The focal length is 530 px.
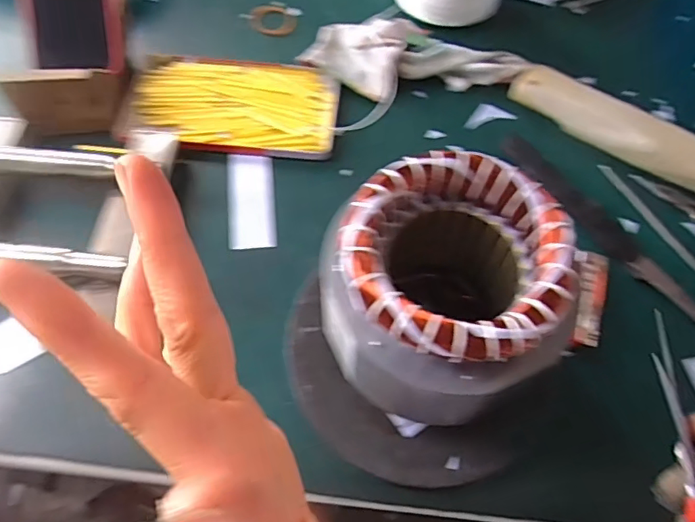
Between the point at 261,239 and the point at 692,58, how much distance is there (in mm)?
512

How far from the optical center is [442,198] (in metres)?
0.33

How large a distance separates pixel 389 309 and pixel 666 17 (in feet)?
1.95

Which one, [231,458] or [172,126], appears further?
[172,126]

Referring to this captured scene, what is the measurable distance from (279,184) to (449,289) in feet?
0.60

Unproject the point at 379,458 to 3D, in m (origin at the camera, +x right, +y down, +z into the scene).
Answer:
(0.022, 0.134, 0.361)

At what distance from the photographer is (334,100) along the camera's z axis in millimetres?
526

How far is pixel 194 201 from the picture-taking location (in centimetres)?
47.2

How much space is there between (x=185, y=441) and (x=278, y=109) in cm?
43.1

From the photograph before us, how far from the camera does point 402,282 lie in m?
0.43

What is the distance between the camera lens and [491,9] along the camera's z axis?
23.15 inches

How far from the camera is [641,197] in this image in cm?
48.0

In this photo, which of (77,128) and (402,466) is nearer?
(402,466)

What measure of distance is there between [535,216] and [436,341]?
0.10m

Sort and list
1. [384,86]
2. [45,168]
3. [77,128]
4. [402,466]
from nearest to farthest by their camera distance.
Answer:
[402,466] < [45,168] < [77,128] < [384,86]

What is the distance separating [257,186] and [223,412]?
354 millimetres

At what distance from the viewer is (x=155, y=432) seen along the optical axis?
5.21 inches

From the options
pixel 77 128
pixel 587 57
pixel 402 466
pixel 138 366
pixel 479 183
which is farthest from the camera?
pixel 587 57

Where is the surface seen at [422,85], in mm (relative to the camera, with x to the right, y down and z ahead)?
(77, -180, 545)

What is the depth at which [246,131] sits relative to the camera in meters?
0.50

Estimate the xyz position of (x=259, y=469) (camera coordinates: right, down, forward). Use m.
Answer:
(-0.023, 0.056, 0.141)

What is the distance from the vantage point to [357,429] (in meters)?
0.37

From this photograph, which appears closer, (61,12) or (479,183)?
(479,183)
